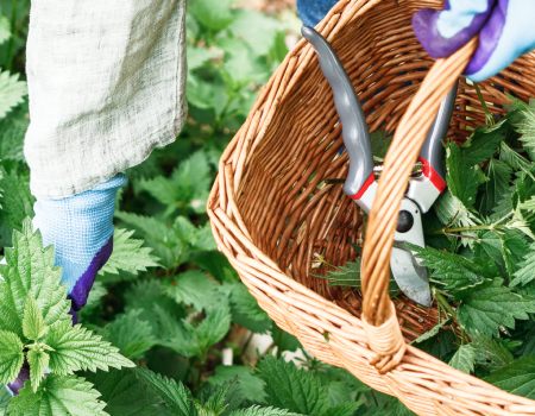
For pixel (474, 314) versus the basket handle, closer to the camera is the basket handle.
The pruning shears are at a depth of 58.6 cm.
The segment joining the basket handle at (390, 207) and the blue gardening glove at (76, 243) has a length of 23.8 cm.
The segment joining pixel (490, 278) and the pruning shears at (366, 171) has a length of 12.2 cm.
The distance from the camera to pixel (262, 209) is 60.0 cm.
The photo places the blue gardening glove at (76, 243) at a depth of 54.4 cm.
